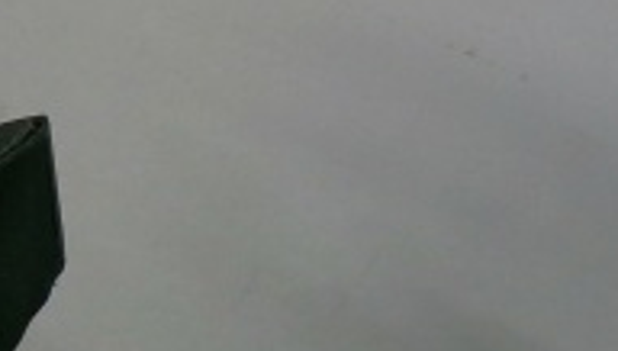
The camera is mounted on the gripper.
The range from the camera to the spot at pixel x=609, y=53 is 6.9 inches.
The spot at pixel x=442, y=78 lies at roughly 6.8 inches from the camera.
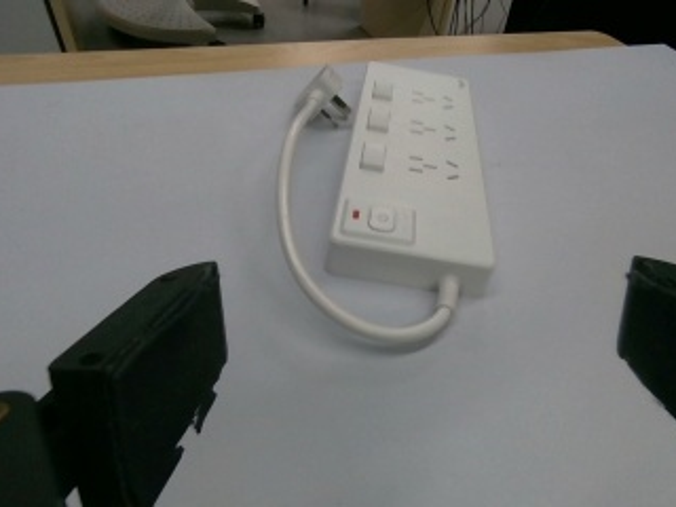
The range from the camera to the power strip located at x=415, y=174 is 10.7 inches.
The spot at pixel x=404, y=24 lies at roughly 72.6 inches from the camera.
